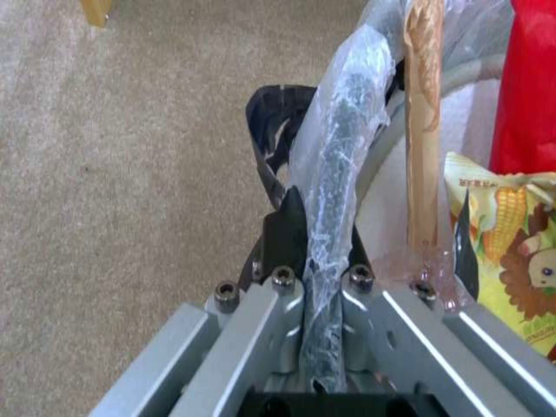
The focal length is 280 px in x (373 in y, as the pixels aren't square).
Q1. By what amount is pixel (62, 217) deeper than pixel (503, 263)?
A1. 10.6 in

Q2. How far away from the viewer does pixel (497, 303) sit?
A2. 5.5 in

Q3. Looking at this photo, would you say pixel (179, 359) is nearer to the camera than pixel (287, 234)? Yes or no?
A3. Yes

Q4. Compute the depth of pixel (196, 81) in camera coordinates.
A4. 20.3 in

Q5. If I'm looking through this camera, how far away is pixel (498, 144)?
A5. 5.7 in

Q6. If you stretched a string from pixel (62, 217) straight to pixel (497, 303), how long would it be?
A6. 19.6 in

